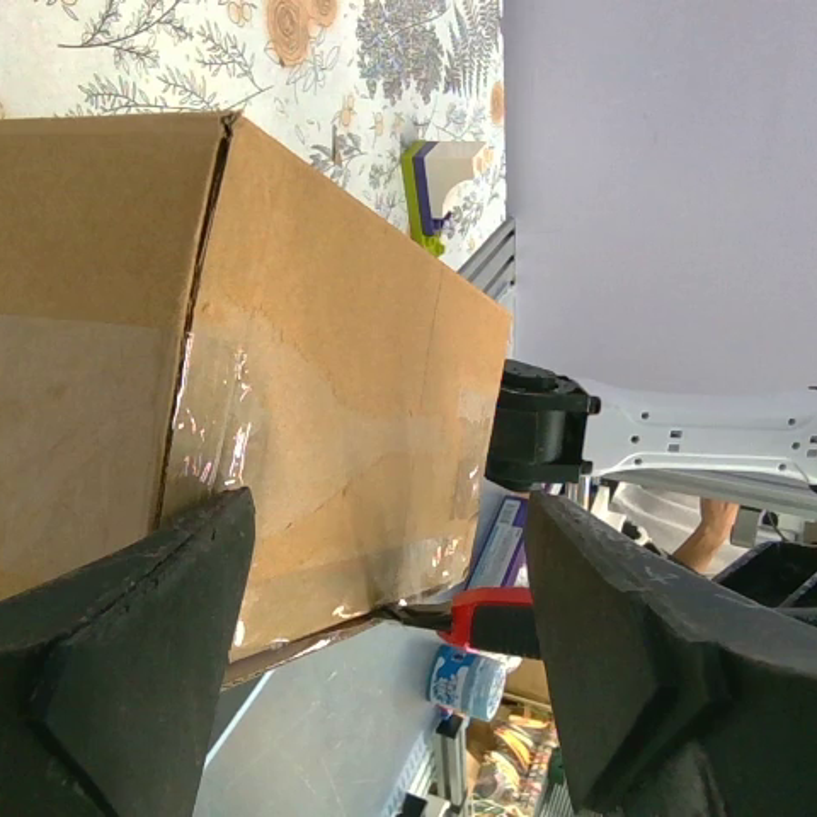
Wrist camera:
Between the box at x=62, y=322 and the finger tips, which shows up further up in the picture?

the box at x=62, y=322

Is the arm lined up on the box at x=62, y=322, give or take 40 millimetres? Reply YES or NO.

NO

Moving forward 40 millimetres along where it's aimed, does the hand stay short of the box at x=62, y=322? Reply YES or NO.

NO

